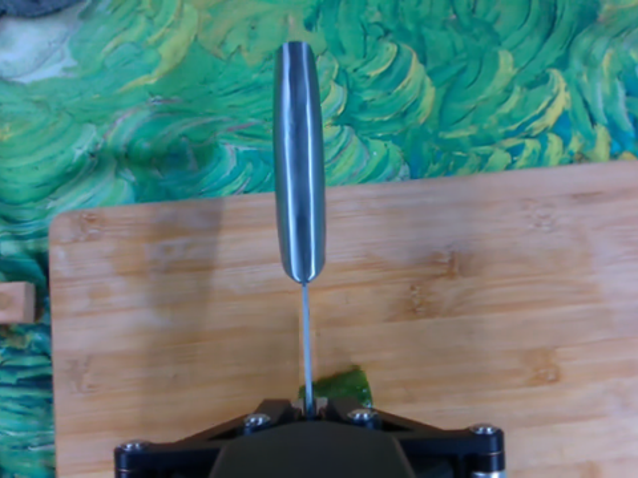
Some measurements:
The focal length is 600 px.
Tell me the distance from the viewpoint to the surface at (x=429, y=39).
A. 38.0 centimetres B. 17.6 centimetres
A
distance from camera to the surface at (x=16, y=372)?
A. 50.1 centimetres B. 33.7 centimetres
B
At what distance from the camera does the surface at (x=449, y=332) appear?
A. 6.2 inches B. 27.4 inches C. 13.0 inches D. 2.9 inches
C
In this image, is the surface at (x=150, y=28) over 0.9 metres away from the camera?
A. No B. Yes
A
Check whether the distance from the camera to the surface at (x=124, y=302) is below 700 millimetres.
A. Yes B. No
A
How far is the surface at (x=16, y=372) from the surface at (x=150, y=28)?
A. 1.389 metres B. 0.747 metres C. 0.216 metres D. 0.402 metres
C
